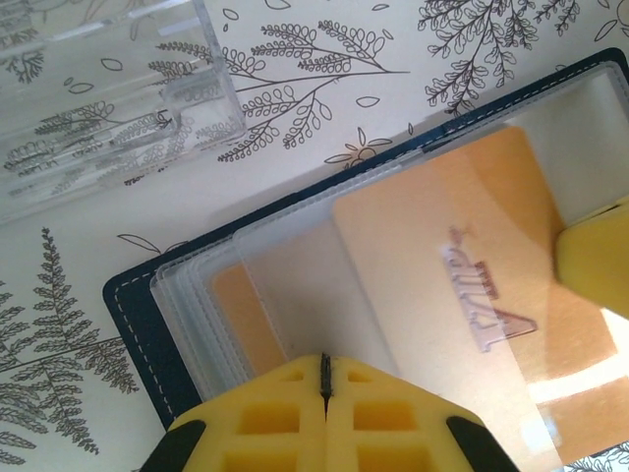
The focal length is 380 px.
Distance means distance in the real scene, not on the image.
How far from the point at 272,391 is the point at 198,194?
0.187 ft

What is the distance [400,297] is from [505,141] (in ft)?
0.167

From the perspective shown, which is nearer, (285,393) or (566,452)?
(285,393)

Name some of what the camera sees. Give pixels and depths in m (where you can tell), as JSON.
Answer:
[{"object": "orange card", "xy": [422, 265], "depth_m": 0.100}, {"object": "clear pockets", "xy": [285, 284]}, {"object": "card holder", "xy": [133, 314], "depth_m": 0.102}, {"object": "flowery table", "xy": [324, 59], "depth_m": 0.107}, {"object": "clear plastic box", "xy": [108, 98]}]

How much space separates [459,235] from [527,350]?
36 millimetres

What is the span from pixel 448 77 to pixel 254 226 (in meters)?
0.071

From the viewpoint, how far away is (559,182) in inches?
4.16

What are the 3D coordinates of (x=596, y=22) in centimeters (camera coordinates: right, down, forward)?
(8.4, -6.5, 11.4)

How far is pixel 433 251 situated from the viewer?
0.100 m

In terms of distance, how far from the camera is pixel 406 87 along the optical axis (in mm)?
109

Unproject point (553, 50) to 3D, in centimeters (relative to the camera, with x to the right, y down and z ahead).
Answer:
(7.1, -5.6, 11.3)

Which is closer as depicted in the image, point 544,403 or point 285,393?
point 285,393

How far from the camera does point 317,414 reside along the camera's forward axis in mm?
65

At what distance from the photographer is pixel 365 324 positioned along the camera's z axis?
10.1 centimetres

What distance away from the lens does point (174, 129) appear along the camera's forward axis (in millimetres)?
103

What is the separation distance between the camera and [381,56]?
10.9cm

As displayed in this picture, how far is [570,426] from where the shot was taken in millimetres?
102
